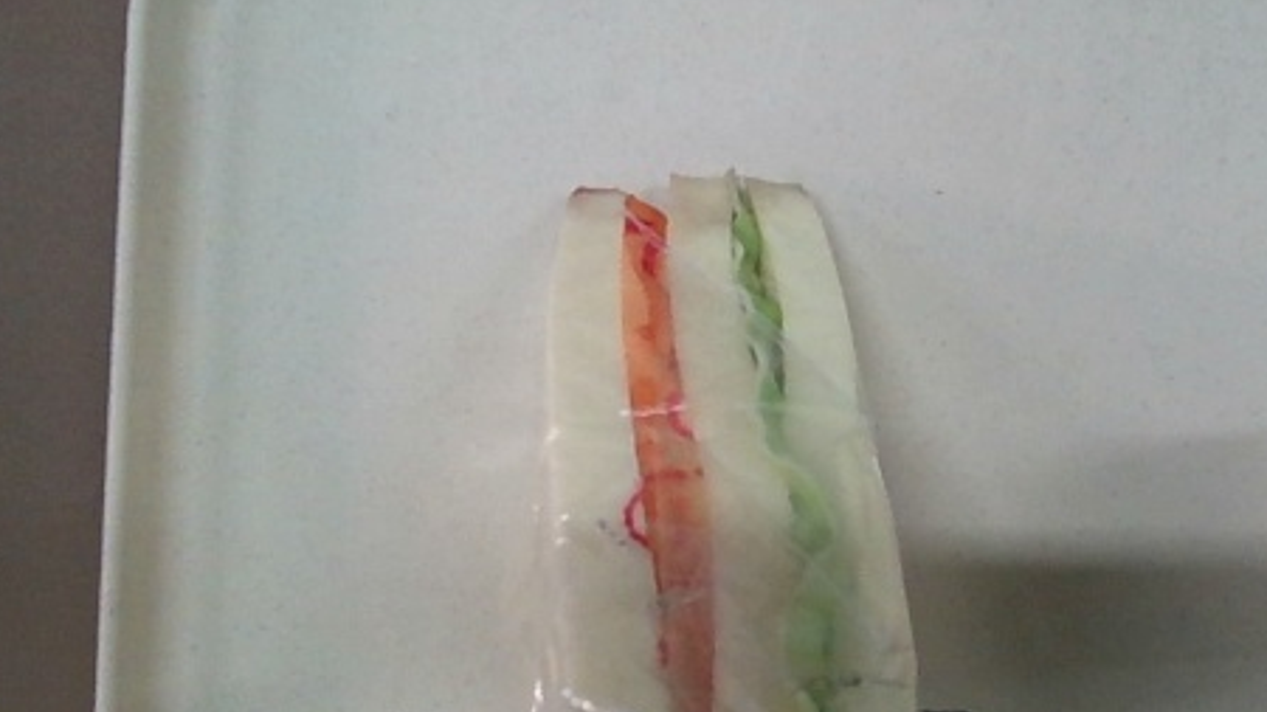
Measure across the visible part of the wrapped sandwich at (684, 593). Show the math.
Actual size ≈ 4.4 cm
Endpoints: (541, 593), (905, 593)
Size in pixels = 905 - 541 = 364 px
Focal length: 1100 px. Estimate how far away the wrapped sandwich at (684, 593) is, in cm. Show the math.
Depth = focal length × actual size / size in pixels = 1100 × 4.4 / 364 = 13.3 cm
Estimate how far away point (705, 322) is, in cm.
14.9
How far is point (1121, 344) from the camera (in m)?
0.207
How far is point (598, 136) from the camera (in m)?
0.213
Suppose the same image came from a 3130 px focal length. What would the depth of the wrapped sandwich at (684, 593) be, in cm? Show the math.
Depth = focal length × actual size / size in pixels = 3130 × 4.4 / 364 = 37.8 cm
